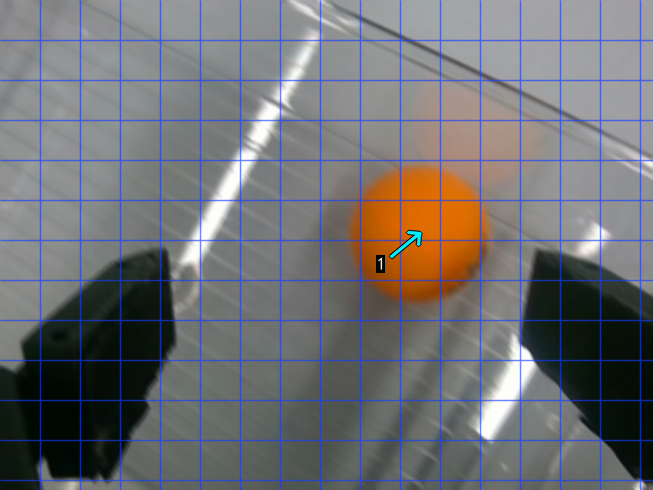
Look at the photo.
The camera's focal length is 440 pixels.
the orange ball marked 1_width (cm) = 4
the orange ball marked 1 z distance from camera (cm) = 12
